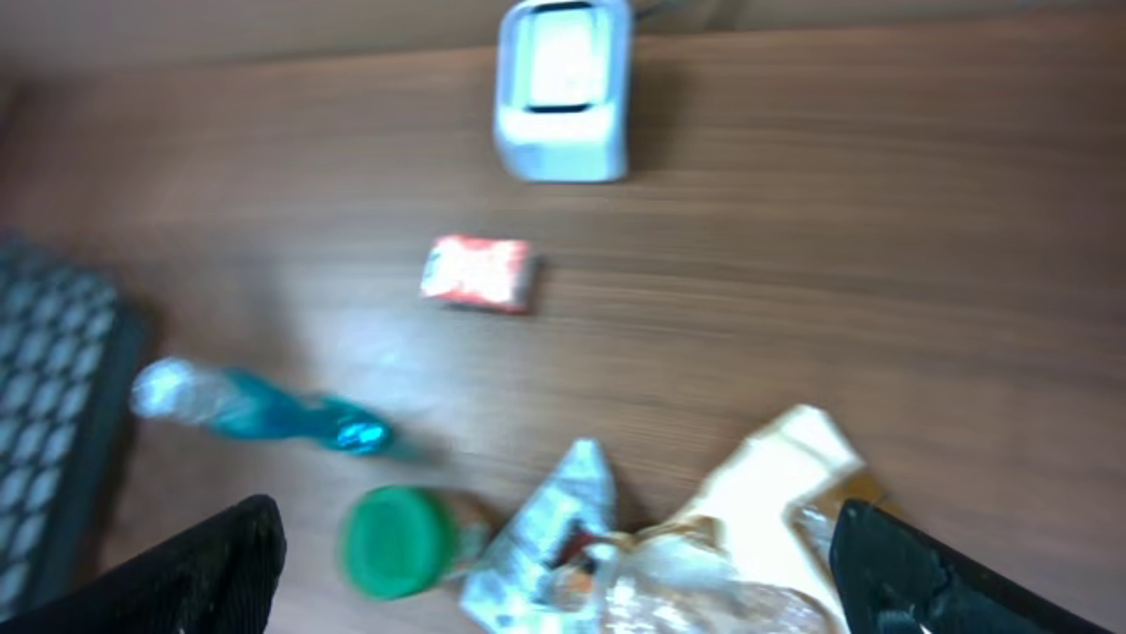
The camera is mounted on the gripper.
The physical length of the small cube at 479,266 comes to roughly 8.5 centimetres.
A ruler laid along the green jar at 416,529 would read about 9.4 centimetres.
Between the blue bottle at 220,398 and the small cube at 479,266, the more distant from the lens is the small cube.
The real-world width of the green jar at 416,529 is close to 5.8 centimetres.
